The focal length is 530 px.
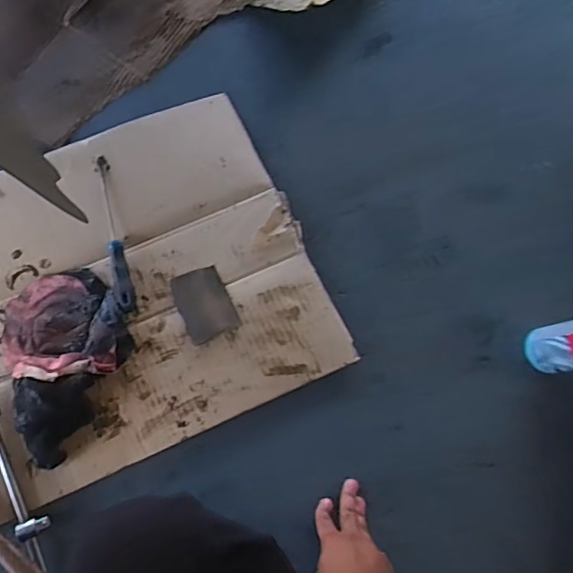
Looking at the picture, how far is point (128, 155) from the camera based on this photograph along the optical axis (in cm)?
72.8

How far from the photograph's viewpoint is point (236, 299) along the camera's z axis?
728 mm

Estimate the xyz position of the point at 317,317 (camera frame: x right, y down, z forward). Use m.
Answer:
(0.038, 0.043, 0.745)

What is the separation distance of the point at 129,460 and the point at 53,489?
0.332 feet

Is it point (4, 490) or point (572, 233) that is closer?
point (4, 490)

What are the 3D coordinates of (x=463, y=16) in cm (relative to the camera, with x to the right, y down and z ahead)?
(29.0, -45.7, 98.2)

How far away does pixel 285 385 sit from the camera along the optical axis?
2.353 feet

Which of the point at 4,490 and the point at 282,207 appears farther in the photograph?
the point at 282,207

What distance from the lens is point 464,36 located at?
0.984 m

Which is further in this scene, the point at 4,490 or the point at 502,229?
the point at 502,229

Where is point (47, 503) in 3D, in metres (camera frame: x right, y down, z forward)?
(-0.303, 0.274, 0.625)

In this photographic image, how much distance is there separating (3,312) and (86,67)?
0.386m

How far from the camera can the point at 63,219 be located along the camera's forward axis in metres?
0.690

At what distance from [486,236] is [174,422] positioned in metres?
0.576

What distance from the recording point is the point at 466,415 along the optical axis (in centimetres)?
79.4

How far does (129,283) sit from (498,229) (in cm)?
59.0

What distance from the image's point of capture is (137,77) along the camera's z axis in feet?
2.590

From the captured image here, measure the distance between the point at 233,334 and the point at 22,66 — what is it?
19.19 inches

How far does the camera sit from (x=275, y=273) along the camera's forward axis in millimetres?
751

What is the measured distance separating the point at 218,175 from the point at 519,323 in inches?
19.43

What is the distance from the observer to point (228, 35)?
2.689 feet

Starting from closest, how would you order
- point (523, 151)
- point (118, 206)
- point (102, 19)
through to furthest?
1. point (118, 206)
2. point (102, 19)
3. point (523, 151)

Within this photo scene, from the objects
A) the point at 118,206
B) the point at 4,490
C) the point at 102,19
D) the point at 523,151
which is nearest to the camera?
the point at 4,490
